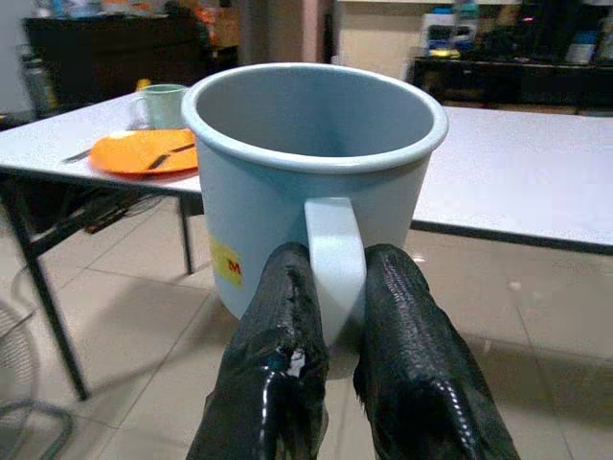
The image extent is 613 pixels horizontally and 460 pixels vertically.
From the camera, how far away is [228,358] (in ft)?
0.206

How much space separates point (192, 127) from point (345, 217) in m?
0.052

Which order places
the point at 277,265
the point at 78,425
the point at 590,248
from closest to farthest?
the point at 277,265, the point at 590,248, the point at 78,425

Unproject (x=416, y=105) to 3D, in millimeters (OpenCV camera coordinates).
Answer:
(36, -39, 125)

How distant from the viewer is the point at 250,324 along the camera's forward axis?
6.5cm

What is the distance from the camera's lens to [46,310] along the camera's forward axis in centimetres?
84.1

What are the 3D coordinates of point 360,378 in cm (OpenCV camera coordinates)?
(1.1, 2.9, 7.4)

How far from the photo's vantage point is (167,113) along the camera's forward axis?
717 mm

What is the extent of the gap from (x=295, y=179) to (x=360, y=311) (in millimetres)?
35

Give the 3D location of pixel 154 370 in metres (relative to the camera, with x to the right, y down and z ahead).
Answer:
(-0.398, 0.386, 1.028)

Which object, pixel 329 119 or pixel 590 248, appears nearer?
pixel 329 119

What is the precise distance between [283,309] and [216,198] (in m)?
0.057

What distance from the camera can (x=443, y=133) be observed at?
0.351 ft

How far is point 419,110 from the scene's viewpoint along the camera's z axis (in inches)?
4.88

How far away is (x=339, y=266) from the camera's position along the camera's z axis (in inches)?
3.06

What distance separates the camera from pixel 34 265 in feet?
2.613

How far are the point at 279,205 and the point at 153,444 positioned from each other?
966mm

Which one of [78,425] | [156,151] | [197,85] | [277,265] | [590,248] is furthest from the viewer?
[78,425]

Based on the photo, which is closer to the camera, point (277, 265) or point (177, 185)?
point (277, 265)

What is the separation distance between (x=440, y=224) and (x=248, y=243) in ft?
1.212

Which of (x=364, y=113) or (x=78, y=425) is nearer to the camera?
(x=364, y=113)

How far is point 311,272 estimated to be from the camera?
7.6cm
